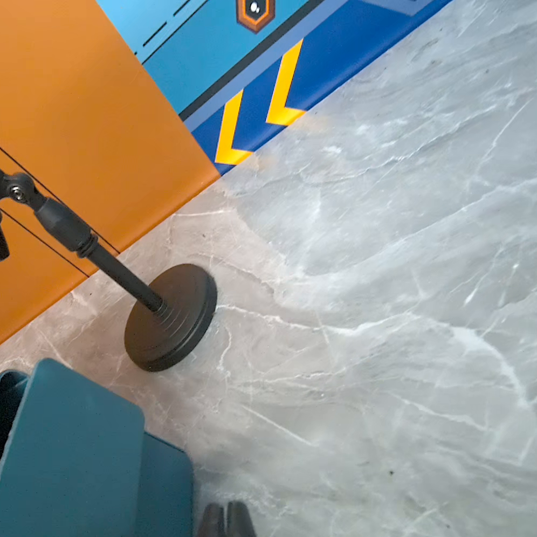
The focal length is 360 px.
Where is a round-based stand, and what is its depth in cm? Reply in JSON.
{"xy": [160, 338], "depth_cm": 34.6}
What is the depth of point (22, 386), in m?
0.18
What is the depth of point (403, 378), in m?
0.22
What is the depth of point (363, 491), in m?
0.20
